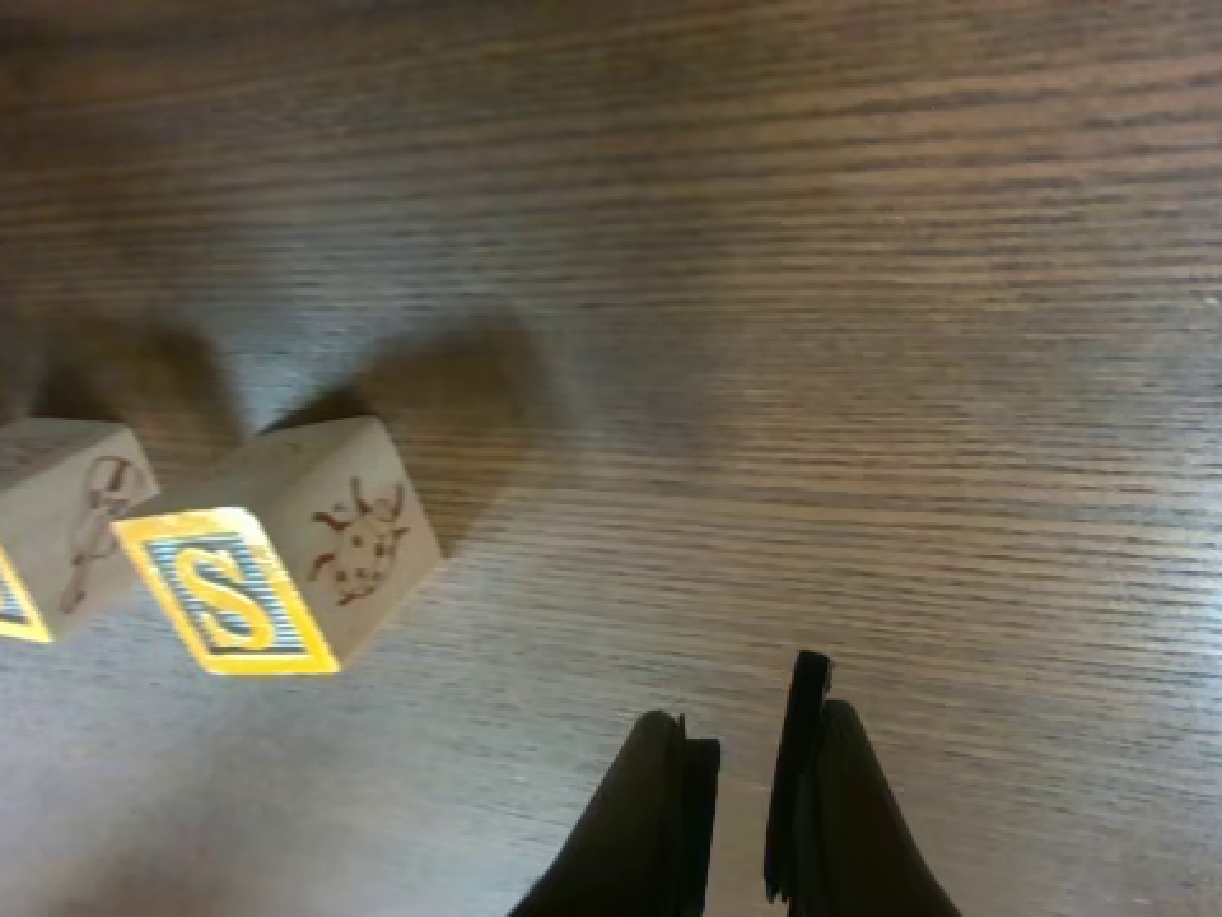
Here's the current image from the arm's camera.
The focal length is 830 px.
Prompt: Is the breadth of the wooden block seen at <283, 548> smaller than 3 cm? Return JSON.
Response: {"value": false}

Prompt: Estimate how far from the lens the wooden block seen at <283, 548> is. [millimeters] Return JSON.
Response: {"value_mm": 121}

